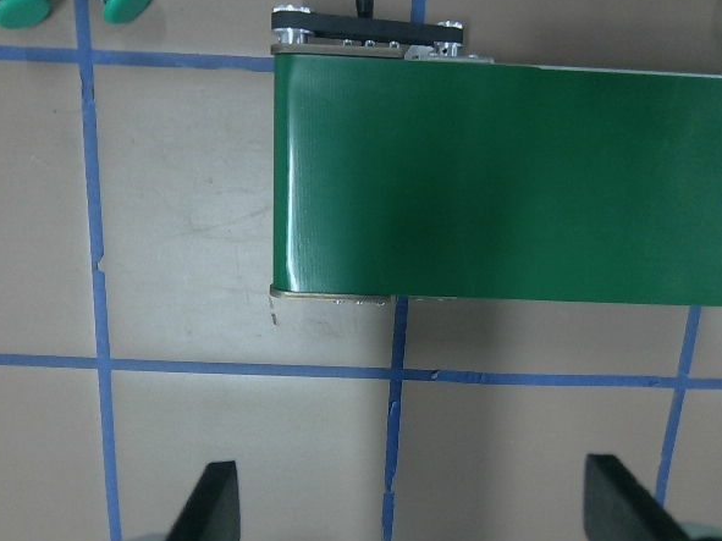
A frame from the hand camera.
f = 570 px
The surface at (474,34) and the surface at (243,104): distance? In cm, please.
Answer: Approximately 17.5 cm
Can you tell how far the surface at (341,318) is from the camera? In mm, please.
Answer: Approximately 458 mm
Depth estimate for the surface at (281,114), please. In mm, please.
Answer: Approximately 352 mm
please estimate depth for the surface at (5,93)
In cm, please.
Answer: Approximately 41.4 cm
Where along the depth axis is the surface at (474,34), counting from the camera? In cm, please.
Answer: Approximately 40.7 cm
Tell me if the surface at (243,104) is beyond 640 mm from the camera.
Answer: No
